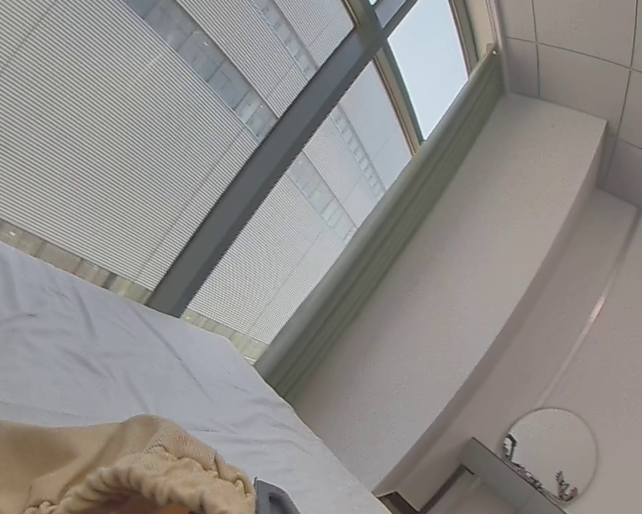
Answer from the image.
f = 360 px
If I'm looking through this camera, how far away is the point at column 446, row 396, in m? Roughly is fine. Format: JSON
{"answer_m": 1.88}

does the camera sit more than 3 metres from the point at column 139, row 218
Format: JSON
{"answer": false}

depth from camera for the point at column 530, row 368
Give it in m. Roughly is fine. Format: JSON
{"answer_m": 2.40}

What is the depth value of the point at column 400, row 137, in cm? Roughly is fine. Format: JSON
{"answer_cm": 218}

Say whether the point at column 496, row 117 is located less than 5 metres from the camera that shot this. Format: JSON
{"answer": true}

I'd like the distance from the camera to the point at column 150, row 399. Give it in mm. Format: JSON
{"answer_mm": 656}

